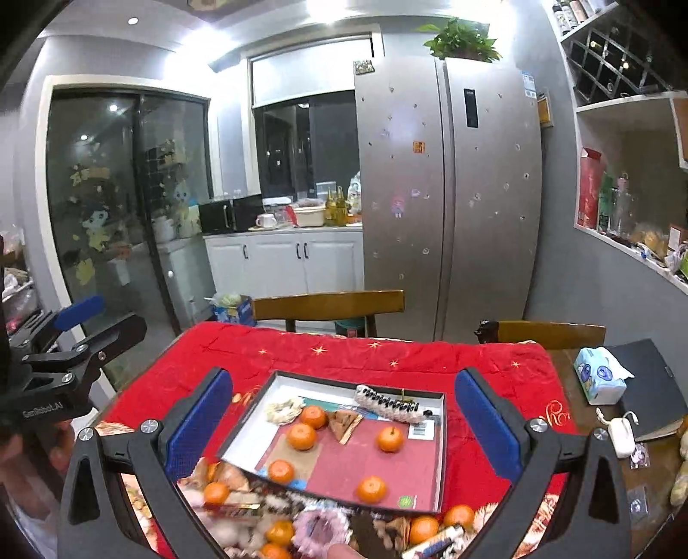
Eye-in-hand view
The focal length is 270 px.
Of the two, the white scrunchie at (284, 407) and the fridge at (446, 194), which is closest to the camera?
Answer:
the white scrunchie
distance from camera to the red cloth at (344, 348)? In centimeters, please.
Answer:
about 59.3 centimeters
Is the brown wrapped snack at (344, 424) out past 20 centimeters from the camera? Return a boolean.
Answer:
true
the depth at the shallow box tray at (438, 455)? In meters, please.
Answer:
about 0.320 meters
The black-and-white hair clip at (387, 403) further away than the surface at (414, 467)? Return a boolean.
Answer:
true
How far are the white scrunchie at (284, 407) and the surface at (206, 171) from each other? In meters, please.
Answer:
about 2.326 meters
